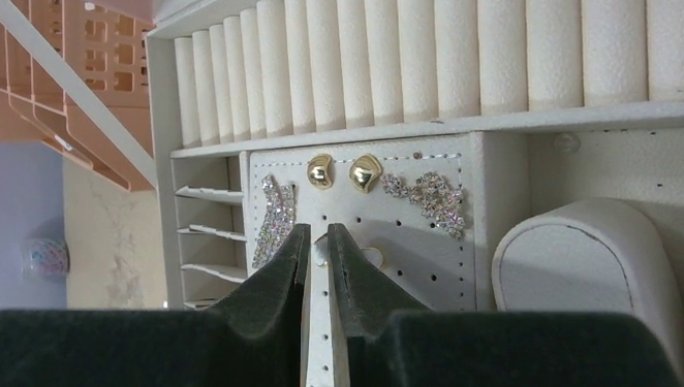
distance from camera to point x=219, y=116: 217 millimeters
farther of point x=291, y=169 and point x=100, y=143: point x=100, y=143
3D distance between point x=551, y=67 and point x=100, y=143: 313 millimeters
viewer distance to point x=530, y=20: 118 millimeters
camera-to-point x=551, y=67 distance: 115 millimeters
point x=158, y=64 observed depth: 227 millimeters
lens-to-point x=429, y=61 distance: 140 millimeters
